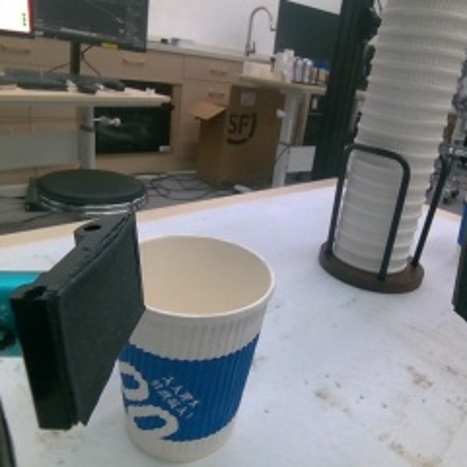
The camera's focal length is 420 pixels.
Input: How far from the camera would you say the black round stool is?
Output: 45.7 inches
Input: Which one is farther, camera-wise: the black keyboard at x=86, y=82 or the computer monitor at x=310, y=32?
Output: the computer monitor
